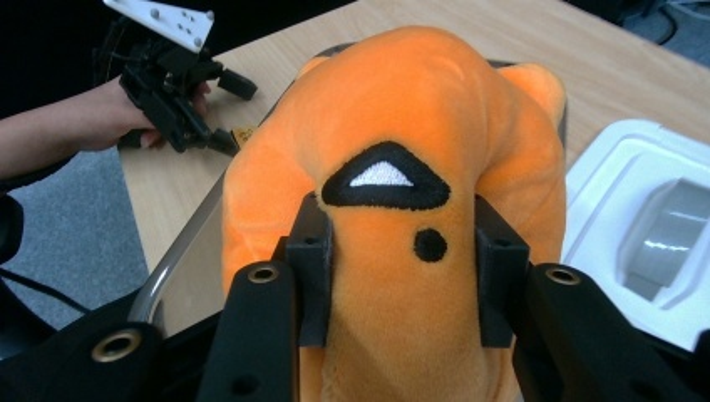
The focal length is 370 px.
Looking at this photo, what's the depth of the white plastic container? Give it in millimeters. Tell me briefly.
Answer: The camera is 315 mm from the white plastic container.
